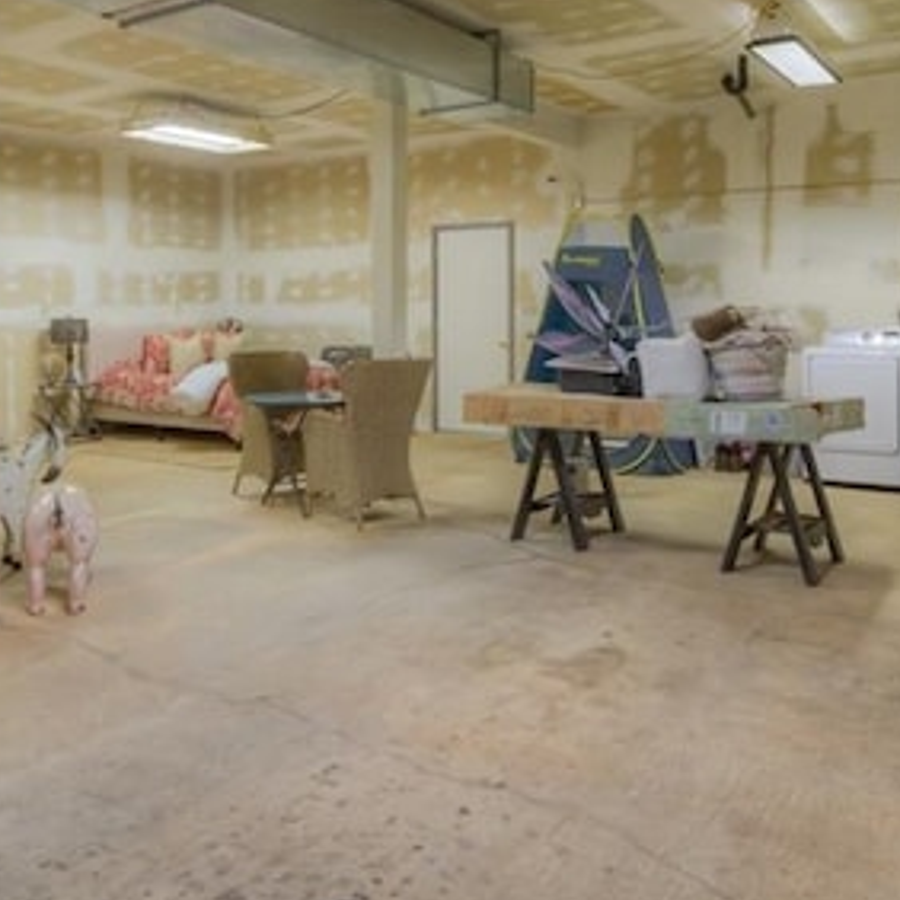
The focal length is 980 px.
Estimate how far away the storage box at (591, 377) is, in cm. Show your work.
Opposite edges: (555, 376), (629, 377)
True size: about 34.3 cm
Apparent size = sqrt((629 - 555)^2 + (377 - 376)^2) = 74 px
Depth = focal length * true size / apparent size = 980 * 34.3 / 74 = 454.2 cm
